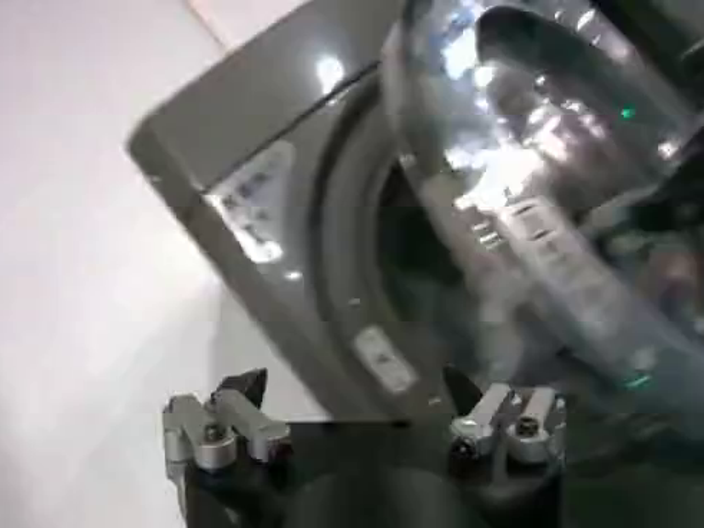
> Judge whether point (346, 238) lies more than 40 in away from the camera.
No
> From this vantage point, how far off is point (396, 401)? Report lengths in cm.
52.8 cm
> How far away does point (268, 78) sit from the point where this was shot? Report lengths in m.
0.598 m
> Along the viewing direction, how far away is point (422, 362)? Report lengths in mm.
540 mm
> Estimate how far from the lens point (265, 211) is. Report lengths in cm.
55.7 cm
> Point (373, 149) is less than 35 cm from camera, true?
No
